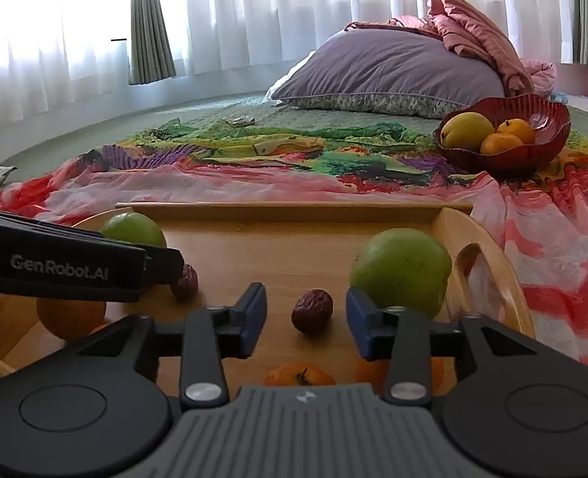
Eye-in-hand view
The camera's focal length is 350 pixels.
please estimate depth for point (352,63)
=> 862mm, roughly.
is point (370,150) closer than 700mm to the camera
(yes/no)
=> yes
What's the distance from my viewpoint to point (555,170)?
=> The camera is 364mm from point (555,170).
